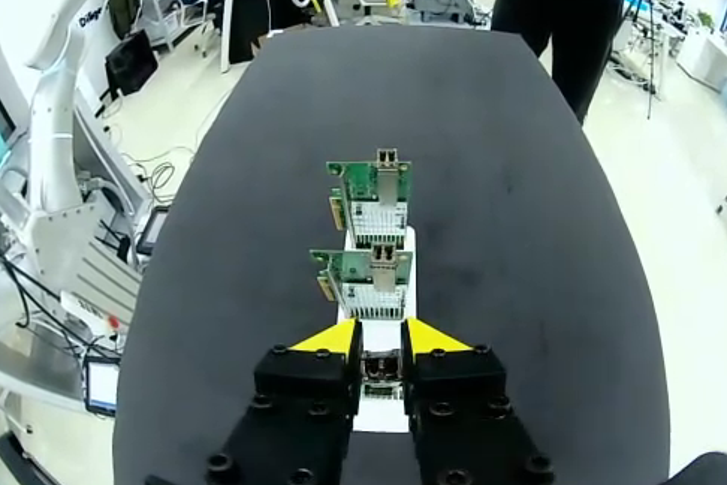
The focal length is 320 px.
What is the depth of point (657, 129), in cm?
175.3
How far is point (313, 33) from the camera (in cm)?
69.8
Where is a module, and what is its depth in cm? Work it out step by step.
Location: (371, 198)
Edge pixels: (331, 198), (409, 198)
Apparent size = 409 - 331 = 78 px
Physical size ≈ 6.6 cm
Depth = focal length · physical size / apparent size = 320 · 6.6 / 78 = 27.1 cm
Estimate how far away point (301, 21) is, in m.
2.131
